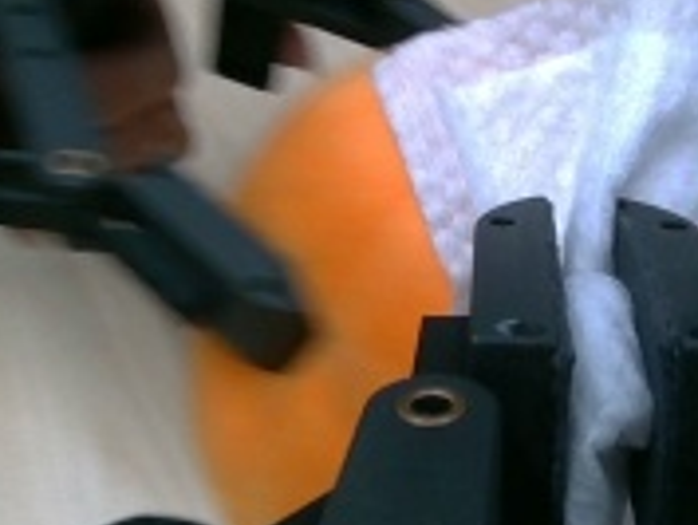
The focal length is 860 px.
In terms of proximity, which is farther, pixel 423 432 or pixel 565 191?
pixel 565 191

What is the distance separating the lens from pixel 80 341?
0.28m

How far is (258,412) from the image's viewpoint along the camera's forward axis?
0.399 feet

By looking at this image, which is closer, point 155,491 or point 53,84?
point 53,84

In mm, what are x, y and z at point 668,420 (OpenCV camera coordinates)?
(28, 14, 73)

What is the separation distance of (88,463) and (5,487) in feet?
0.07

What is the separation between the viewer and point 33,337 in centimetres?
28.6

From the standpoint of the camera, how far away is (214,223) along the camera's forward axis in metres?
0.14

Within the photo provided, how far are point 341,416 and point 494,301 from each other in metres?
0.04

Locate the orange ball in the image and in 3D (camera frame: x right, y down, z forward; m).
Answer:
[317,266], at (-0.004, 0.000, 0.127)

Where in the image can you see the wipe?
(585,116)

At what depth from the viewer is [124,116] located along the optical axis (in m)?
0.21

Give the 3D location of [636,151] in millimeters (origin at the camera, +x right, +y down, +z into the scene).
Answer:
(39, -15, 112)

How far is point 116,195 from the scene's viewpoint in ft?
0.47

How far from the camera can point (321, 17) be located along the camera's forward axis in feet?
0.62

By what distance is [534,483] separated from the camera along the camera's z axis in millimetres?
76

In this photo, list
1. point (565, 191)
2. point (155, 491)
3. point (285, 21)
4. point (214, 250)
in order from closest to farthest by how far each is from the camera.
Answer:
point (565, 191) < point (214, 250) < point (285, 21) < point (155, 491)

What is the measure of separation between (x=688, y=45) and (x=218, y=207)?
0.08 m

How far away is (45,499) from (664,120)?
0.20 m
